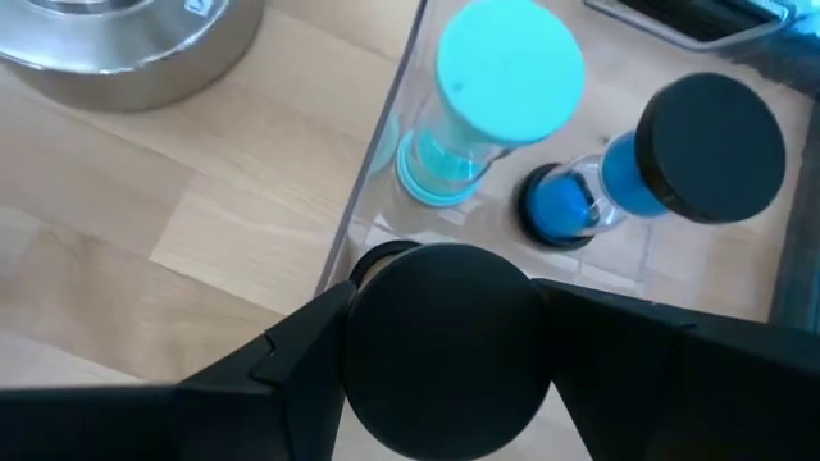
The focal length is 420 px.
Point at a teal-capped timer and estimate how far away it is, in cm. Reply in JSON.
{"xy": [505, 100], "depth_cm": 11.6}
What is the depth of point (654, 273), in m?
0.23
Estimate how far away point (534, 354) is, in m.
0.09
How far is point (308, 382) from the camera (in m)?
0.07
